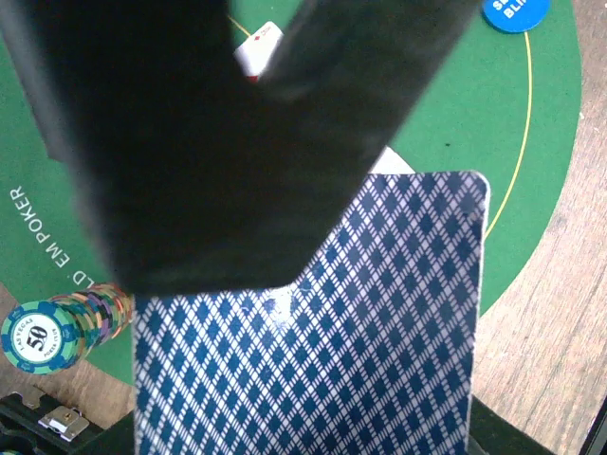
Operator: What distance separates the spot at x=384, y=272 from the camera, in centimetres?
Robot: The depth is 5.8 cm.
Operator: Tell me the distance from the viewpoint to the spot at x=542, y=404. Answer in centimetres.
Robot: The camera is 27.7 cm from the spot at x=542, y=404.
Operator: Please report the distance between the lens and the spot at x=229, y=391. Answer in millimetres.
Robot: It's 59 mm away.
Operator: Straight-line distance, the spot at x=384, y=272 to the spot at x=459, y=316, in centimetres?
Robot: It's about 1.2 cm.
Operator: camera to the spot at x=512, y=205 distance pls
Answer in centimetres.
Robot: That's 27.2 cm.
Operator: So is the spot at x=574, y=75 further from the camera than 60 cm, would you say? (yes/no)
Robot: No
